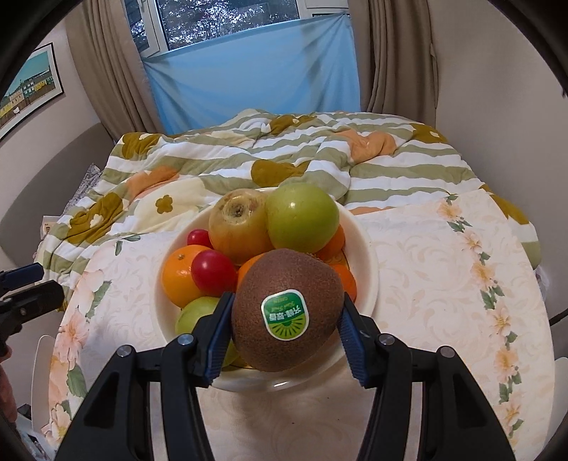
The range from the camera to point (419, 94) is 85.8cm.
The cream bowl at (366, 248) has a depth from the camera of 16.8cm.
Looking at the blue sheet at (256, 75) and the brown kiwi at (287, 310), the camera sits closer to the brown kiwi.
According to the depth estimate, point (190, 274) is 16.0cm from the camera.
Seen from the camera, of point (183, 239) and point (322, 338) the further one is point (183, 239).
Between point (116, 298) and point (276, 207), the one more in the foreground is point (276, 207).
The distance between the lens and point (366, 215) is 26.2cm.
